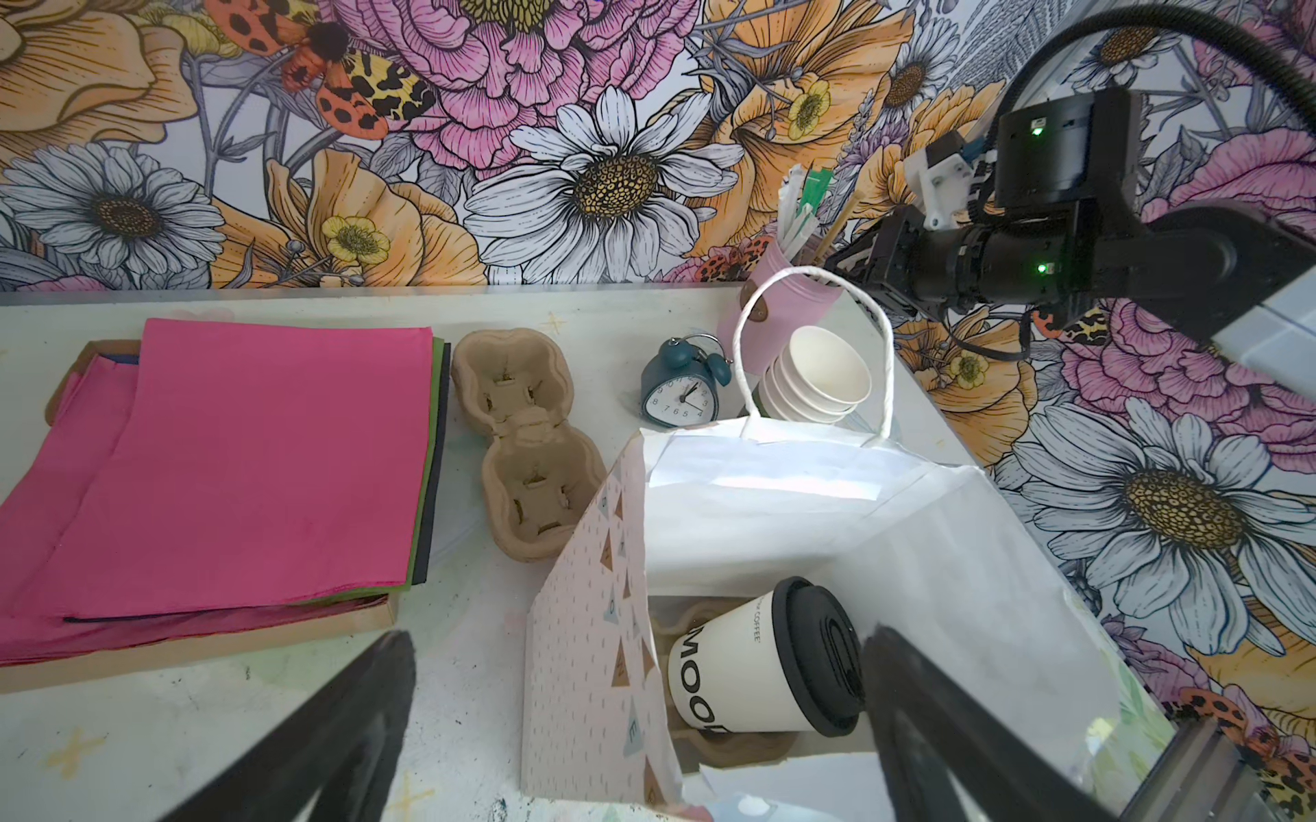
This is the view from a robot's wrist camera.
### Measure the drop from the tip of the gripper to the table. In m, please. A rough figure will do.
0.32 m

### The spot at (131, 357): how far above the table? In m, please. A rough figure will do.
0.05 m

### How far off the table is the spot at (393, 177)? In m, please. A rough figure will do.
0.11 m

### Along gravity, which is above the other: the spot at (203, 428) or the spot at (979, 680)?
the spot at (979, 680)

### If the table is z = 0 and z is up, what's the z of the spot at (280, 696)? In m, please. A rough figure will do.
0.00 m

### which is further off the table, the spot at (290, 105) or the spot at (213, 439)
the spot at (290, 105)

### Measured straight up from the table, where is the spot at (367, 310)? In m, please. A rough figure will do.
0.00 m

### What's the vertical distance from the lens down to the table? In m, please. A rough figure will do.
0.42 m

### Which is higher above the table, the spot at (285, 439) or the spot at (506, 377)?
the spot at (285, 439)

